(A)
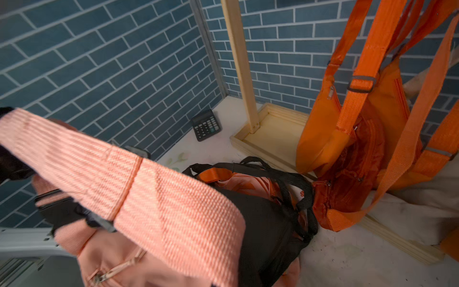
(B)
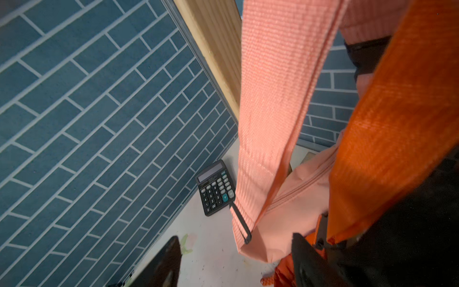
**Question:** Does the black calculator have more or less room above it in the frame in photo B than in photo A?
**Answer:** more

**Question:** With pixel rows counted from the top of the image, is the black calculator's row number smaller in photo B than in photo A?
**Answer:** no

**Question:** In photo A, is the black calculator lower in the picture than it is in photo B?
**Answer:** no

